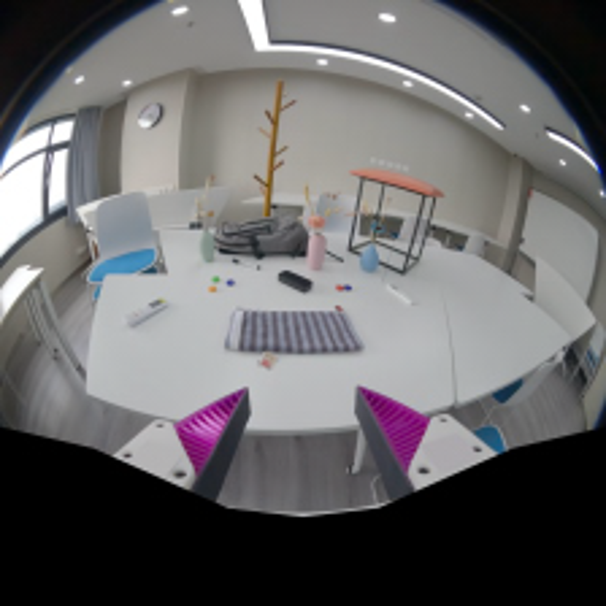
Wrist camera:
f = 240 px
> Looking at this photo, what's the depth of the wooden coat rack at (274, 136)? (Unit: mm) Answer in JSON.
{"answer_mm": 1263}
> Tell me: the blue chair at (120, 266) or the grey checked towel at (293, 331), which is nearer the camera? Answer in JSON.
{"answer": "grey checked towel"}
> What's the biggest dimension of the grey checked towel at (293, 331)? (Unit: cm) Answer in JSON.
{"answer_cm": 35.1}
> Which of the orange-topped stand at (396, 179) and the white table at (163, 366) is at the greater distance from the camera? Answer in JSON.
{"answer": "orange-topped stand"}
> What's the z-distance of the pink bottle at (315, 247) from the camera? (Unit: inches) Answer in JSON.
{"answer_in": 38.0}
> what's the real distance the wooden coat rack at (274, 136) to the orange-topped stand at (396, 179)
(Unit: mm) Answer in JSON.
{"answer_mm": 888}
